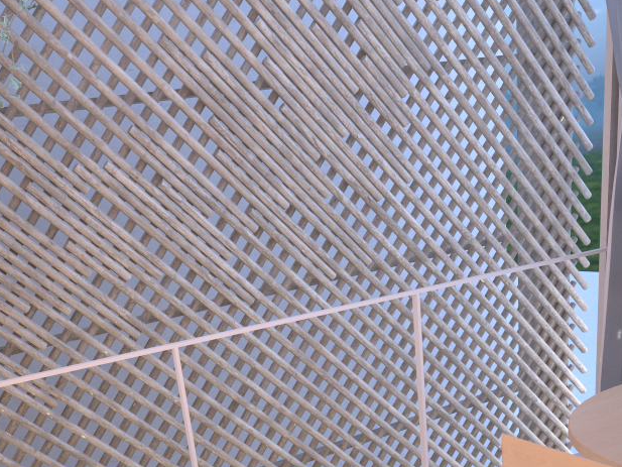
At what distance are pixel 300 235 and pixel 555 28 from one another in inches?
67.4

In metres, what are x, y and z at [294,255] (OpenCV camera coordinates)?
(-0.07, 0.09, 3.66)

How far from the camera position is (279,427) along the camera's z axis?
360 cm

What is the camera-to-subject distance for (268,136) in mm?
3590

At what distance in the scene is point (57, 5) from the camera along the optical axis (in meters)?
4.41

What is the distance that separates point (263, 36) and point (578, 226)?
199cm

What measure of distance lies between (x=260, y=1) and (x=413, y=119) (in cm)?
84

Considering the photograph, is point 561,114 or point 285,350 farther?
point 561,114

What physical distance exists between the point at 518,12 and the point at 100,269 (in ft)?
7.50

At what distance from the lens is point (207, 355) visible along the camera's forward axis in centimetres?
341

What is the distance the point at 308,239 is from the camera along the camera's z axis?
3.69m

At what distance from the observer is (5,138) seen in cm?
299

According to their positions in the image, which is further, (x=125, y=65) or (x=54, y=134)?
(x=125, y=65)

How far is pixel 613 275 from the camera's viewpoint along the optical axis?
2024 mm

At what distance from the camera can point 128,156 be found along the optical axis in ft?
15.0

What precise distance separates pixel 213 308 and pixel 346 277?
2.19ft

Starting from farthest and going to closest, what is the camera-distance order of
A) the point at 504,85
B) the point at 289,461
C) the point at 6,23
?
the point at 504,85 > the point at 289,461 > the point at 6,23

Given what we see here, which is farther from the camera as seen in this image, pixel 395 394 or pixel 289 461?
pixel 395 394

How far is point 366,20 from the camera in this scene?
3860 millimetres

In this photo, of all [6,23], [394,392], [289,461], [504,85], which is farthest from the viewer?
[504,85]

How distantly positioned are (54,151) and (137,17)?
29.7 inches

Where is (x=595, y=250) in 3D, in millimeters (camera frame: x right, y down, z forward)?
(665, 53, 2132)

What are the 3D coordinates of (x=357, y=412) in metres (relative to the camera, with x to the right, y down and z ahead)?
(0.31, 1.07, 5.24)
